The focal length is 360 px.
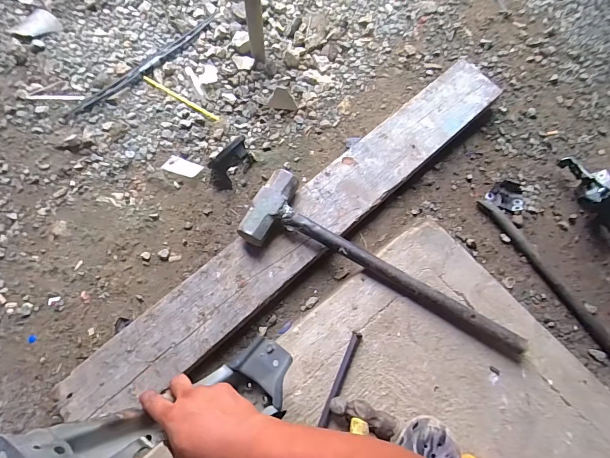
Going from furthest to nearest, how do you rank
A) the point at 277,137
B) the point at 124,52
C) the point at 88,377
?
1. the point at 124,52
2. the point at 277,137
3. the point at 88,377

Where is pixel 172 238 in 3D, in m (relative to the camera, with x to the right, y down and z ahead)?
(-0.316, 0.022, 0.857)

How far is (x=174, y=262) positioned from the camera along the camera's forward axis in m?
0.83

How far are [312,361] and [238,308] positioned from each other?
0.19m

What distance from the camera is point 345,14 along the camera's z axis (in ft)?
3.80

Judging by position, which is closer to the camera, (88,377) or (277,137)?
(88,377)

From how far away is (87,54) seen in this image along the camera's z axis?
1.08 meters

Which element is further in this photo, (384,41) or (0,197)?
(384,41)

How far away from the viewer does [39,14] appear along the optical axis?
111.9cm

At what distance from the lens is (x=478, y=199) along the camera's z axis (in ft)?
3.05

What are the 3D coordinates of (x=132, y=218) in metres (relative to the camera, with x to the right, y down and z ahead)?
(-0.423, -0.026, 0.881)

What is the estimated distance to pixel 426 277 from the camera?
30.75 inches

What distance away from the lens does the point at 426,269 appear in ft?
2.58

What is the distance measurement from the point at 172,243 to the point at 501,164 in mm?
881

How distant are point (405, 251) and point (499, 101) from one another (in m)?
0.61

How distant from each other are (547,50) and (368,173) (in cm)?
78.7

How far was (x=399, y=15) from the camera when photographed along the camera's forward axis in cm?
116.5

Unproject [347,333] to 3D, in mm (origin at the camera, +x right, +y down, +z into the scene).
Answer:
(87, 213, 731)

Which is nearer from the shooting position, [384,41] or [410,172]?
[410,172]

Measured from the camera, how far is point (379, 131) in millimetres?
928

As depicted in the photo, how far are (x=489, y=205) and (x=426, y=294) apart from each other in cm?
35.4

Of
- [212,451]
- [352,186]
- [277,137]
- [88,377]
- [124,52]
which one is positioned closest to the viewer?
[212,451]

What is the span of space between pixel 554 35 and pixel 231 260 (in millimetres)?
1238
